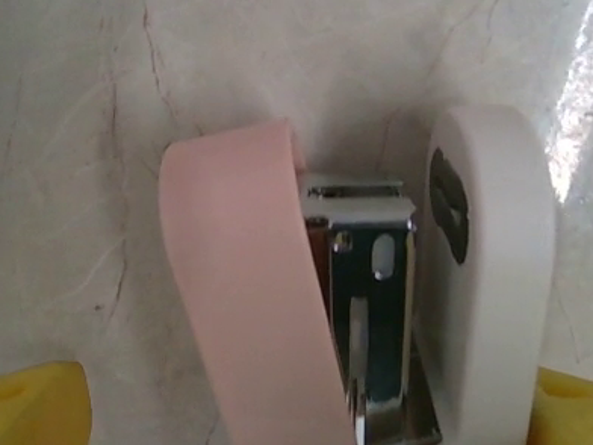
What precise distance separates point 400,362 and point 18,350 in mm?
63

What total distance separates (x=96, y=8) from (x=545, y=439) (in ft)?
0.253

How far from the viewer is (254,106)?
81 millimetres

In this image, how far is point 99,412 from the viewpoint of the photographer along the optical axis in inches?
4.09

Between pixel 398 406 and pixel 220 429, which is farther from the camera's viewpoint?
pixel 220 429

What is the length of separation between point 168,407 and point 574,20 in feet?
0.284

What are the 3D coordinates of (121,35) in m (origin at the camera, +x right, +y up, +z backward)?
(-0.023, 0.025, -0.076)

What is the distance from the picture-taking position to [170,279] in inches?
3.64

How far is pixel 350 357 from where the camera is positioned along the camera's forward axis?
0.234 ft

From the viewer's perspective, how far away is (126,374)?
100 millimetres

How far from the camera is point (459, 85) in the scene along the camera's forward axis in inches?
3.15

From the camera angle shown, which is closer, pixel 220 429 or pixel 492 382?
pixel 492 382

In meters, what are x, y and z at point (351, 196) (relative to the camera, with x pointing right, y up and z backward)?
(0.006, 0.003, -0.071)

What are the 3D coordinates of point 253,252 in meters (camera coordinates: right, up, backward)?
(-0.004, -0.003, -0.060)

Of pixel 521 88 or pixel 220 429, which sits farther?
pixel 220 429

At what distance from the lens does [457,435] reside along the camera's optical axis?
7.0 cm

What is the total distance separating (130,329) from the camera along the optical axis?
0.316 feet

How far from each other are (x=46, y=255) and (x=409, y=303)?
55 millimetres

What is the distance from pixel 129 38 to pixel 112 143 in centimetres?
1.5

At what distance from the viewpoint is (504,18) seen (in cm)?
7.6
